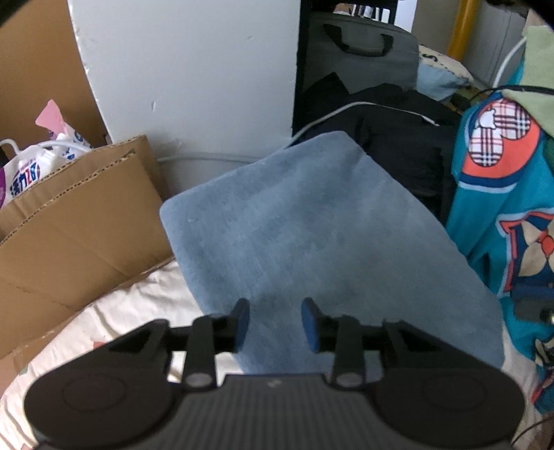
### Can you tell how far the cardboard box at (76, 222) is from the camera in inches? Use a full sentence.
The range from the camera to the cardboard box at (76, 222) is 7.5in.

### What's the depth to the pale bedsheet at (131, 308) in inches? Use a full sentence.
The estimated depth of the pale bedsheet at (131, 308) from the camera is 11.7in.

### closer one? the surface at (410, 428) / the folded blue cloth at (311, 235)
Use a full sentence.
Looking at the surface at (410, 428) and the folded blue cloth at (311, 235), the camera sits closer to the surface at (410, 428).

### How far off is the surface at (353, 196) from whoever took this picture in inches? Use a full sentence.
Relative to the camera, the surface at (353, 196) sits at a depth of 9.3in.

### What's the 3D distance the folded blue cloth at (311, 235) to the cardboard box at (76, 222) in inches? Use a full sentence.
The folded blue cloth at (311, 235) and the cardboard box at (76, 222) are 8.8in apart.

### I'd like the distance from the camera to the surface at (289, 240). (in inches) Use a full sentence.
The distance between the lens and the surface at (289, 240) is 7.9in.

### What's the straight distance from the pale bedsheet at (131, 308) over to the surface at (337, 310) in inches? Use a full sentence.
The surface at (337, 310) lies at a distance from the pale bedsheet at (131, 308) of about 10.5in.

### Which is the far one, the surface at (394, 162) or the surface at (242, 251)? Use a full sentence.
Checking the surface at (394, 162) against the surface at (242, 251), the farther from the camera turns out to be the surface at (394, 162).

